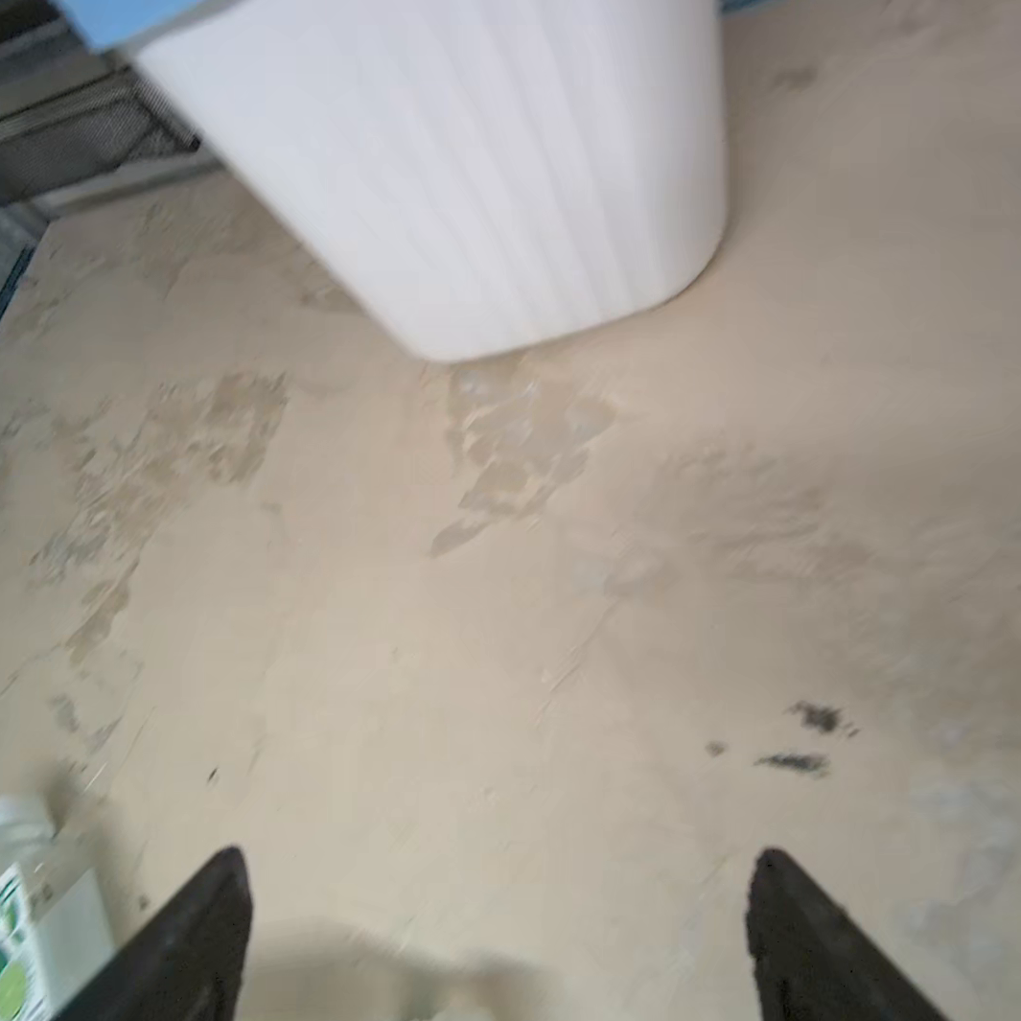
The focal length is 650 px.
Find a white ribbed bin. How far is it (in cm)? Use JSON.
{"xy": [469, 121], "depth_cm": 23.0}
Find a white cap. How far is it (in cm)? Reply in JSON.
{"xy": [15, 812], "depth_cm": 34.5}
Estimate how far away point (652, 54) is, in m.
0.220
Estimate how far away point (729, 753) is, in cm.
24.8
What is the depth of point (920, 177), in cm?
30.3
